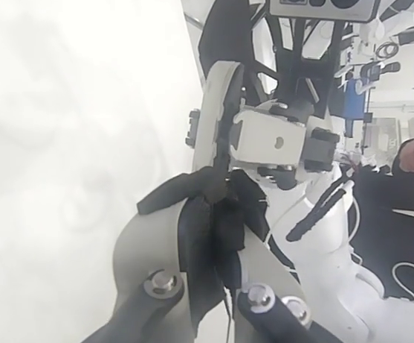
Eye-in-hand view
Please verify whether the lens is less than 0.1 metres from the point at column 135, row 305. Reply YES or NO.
YES
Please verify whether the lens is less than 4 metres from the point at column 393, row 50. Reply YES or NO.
YES
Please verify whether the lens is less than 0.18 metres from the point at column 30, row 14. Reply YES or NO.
NO
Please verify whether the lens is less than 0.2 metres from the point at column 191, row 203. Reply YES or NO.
YES
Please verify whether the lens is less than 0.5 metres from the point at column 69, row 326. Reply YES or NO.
YES
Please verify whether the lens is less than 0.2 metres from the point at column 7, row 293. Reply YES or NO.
NO
